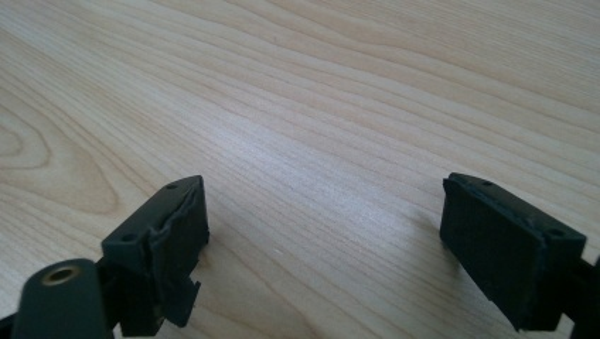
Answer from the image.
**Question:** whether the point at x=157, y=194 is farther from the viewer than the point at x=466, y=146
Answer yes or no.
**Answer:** no

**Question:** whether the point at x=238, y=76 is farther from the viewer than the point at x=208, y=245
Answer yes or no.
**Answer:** yes

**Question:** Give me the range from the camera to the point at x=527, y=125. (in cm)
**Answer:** 12.8cm

